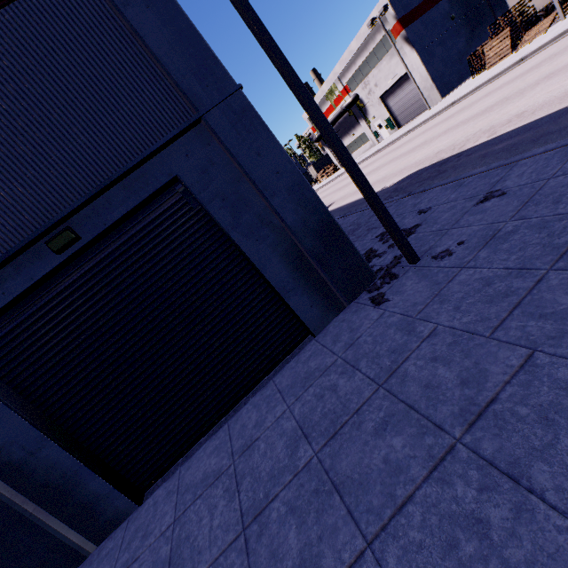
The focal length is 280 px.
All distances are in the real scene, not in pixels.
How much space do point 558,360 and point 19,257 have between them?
762 cm

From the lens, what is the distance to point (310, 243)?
20.0 feet

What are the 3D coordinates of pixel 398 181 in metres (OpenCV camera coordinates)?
(5.74, -5.16, 14.29)

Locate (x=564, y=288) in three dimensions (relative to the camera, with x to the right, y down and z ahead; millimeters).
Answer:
(3220, 56, 3266)

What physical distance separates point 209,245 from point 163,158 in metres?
1.83

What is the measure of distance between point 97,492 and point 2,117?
693 cm

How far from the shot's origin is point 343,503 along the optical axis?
9.78ft

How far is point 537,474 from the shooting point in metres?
2.18

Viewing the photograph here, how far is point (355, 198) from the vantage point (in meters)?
18.5

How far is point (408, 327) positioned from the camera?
14.8 feet

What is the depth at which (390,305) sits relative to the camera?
5344 mm

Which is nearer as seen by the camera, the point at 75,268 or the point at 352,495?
the point at 352,495

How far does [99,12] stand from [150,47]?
1015mm

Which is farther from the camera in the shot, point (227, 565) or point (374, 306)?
point (374, 306)

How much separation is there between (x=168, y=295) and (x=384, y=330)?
431cm

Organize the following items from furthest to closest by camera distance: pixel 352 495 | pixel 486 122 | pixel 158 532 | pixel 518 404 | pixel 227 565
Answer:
pixel 486 122 → pixel 158 532 → pixel 227 565 → pixel 352 495 → pixel 518 404

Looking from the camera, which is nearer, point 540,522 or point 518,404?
point 540,522

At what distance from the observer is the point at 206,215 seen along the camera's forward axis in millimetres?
6012

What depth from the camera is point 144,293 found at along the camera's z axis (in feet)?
19.0

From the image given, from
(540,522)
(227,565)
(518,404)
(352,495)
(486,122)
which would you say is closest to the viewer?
(540,522)

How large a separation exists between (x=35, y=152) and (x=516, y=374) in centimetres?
758

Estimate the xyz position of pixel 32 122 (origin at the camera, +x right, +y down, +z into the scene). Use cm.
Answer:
(-427, -275, 482)

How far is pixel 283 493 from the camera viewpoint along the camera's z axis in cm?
359
